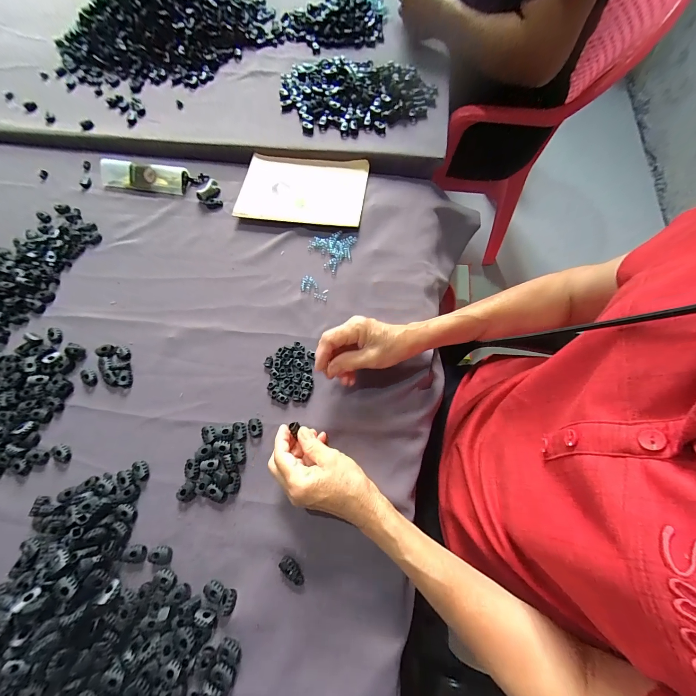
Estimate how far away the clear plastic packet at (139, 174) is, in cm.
52.9
